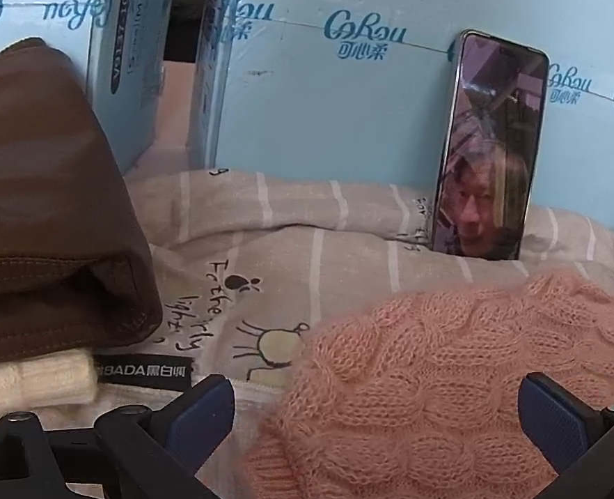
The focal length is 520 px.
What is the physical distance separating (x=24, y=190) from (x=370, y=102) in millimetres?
227

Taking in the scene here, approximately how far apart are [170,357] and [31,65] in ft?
0.586

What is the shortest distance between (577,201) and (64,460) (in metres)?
0.449

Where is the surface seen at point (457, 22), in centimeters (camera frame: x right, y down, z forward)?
(9.7, -15.4, 31.6)

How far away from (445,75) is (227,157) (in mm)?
156

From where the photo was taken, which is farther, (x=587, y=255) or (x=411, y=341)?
(x=587, y=255)

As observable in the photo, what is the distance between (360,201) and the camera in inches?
13.01

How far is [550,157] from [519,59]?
10.1cm

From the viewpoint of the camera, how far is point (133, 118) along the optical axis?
40.5 cm

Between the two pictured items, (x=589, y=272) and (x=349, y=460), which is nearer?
(x=349, y=460)

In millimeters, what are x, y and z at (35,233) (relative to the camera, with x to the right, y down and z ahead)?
(-91, -5, 157)

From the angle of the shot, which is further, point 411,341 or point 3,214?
point 411,341

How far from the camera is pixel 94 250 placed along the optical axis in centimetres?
16.8

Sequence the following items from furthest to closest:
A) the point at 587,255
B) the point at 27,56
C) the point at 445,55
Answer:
1. the point at 587,255
2. the point at 445,55
3. the point at 27,56

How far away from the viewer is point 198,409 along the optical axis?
116 mm

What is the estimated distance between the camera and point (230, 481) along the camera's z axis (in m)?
0.165

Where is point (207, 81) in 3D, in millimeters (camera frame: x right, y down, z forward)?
(-69, -112, 334)

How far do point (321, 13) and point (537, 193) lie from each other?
234mm

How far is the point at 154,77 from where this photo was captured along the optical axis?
446 millimetres

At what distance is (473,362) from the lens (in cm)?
19.8

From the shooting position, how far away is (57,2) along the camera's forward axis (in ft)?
0.896

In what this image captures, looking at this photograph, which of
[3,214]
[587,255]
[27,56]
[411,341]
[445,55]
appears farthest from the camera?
[587,255]

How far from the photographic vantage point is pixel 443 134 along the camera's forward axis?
352 millimetres
